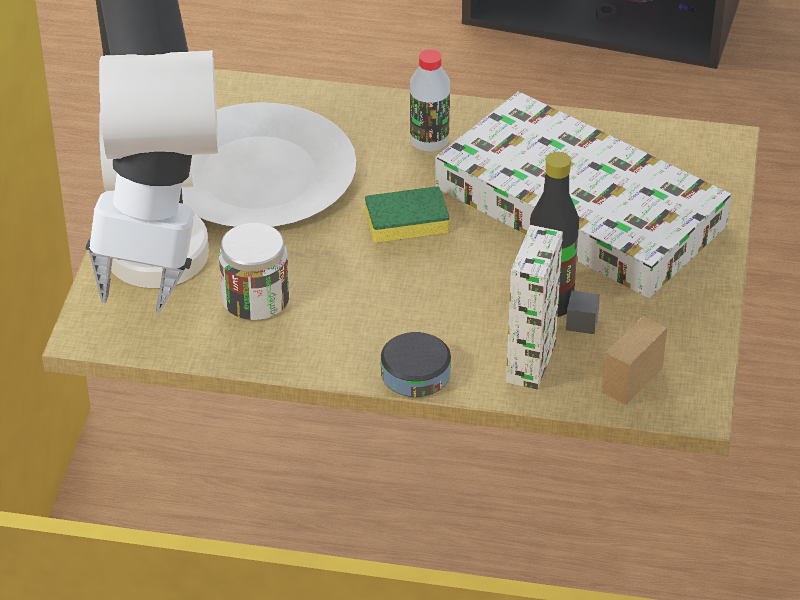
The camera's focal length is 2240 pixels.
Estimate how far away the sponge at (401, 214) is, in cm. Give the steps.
Actual span ~ 10.5 cm
Edge pixels: (367, 219), (446, 209)
Apparent span = sqrt((446 - 367)**2 + (219 - 209)**2) = 80 px
Distance = focal length * actual span / apparent span = 2240 * 10.5 / 80 = 294.0 cm
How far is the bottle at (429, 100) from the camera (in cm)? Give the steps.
Actual span ~ 5.2 cm
Edge pixels: (410, 100), (449, 100)
Apparent span = 449 - 410 = 39 px
Distance = focal length * actual span / apparent span = 2240 * 5.2 / 39 = 298.7 cm
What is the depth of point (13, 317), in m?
3.252
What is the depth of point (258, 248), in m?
2.761
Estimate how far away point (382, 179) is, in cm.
300.9
